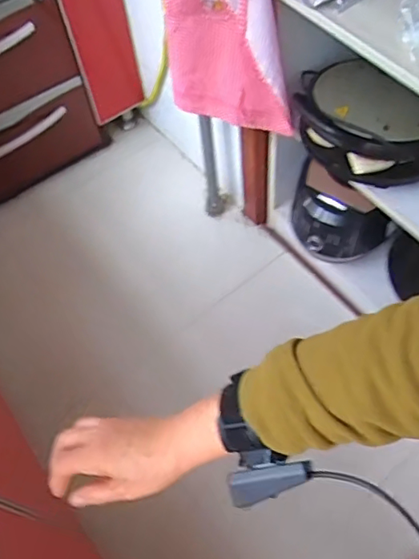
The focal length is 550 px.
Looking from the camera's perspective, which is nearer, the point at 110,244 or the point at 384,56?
the point at 384,56

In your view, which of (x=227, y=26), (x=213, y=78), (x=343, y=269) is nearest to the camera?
(x=227, y=26)

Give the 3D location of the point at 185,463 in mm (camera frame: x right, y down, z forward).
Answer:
(-20, 159, 489)

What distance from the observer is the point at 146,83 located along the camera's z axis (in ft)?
5.140

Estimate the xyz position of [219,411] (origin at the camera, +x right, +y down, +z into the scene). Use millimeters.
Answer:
(9, 111, 470)

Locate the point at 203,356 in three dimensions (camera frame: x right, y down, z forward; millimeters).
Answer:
(-12, 196, 1434)

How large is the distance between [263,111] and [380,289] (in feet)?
1.743

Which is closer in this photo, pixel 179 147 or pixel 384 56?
pixel 384 56

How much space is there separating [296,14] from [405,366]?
750 mm

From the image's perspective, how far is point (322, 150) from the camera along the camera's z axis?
3.439 ft

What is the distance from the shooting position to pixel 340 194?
3.863ft

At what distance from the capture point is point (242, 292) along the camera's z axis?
1.424 meters

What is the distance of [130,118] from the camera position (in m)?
1.665

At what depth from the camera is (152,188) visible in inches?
63.49

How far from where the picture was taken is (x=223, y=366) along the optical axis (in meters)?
1.437

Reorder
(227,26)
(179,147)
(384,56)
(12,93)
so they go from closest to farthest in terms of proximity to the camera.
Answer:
(384,56), (227,26), (12,93), (179,147)

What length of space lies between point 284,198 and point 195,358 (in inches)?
18.32

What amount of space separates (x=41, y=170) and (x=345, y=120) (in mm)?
963

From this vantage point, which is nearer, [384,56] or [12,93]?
[384,56]

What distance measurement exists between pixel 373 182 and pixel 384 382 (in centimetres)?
71.4

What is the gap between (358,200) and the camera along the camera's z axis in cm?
116.2

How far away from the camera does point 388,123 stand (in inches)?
38.70

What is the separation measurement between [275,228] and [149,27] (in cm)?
58.3
